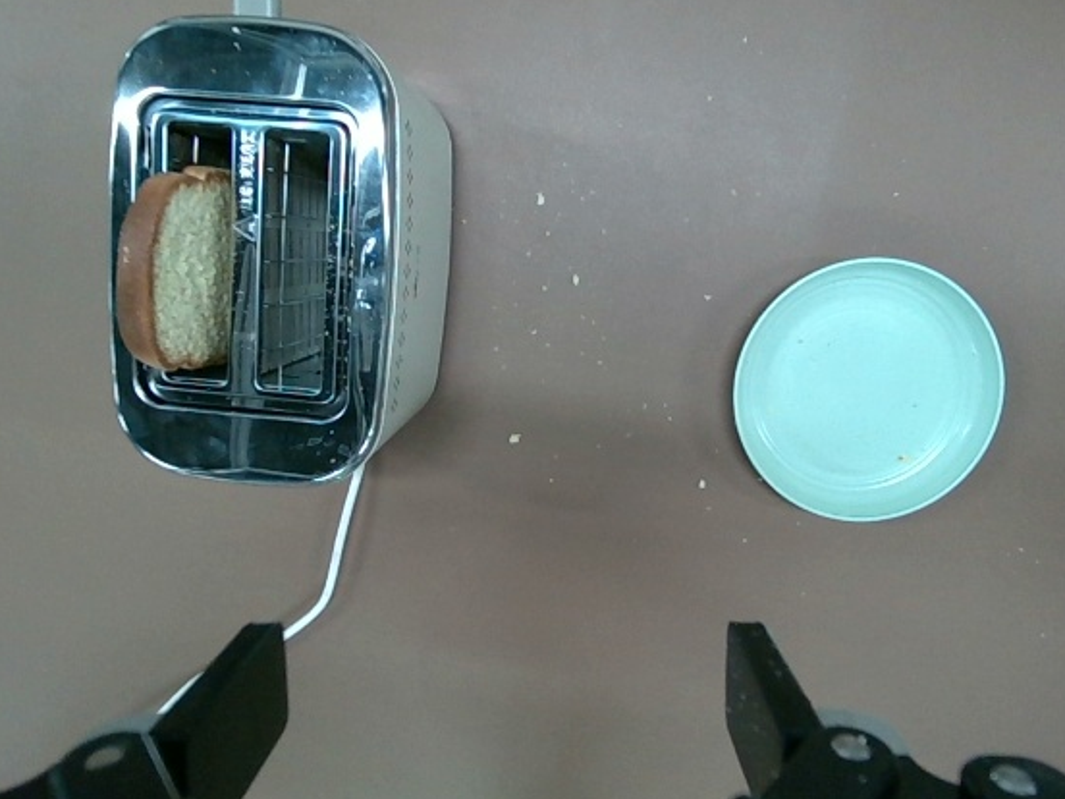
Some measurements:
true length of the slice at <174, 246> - 9.7 cm
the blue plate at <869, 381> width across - 19.8 cm
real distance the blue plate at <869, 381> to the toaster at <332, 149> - 41.3 cm
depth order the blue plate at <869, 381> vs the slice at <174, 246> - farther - the blue plate
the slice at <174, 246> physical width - 5.7 cm
